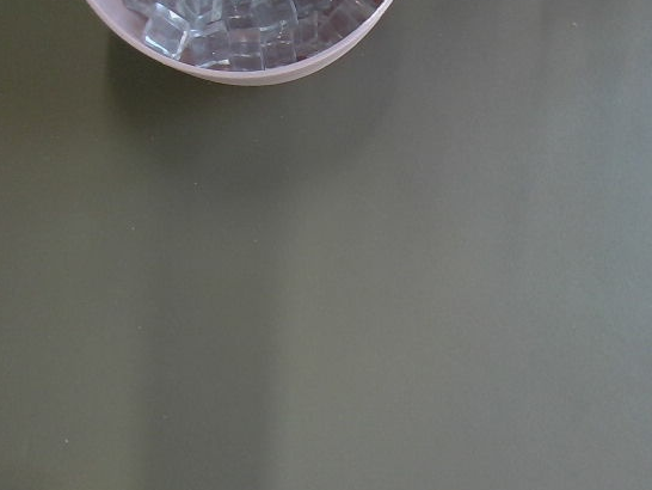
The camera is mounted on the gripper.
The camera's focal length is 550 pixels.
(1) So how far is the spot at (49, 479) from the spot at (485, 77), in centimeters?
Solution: about 41.3 cm
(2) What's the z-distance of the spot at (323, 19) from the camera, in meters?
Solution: about 0.327 m
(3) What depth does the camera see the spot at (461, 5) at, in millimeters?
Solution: about 385 mm
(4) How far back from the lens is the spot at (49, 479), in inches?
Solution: about 15.2 in
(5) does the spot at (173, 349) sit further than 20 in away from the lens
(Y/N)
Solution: N
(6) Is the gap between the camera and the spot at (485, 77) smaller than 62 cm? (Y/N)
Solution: Y
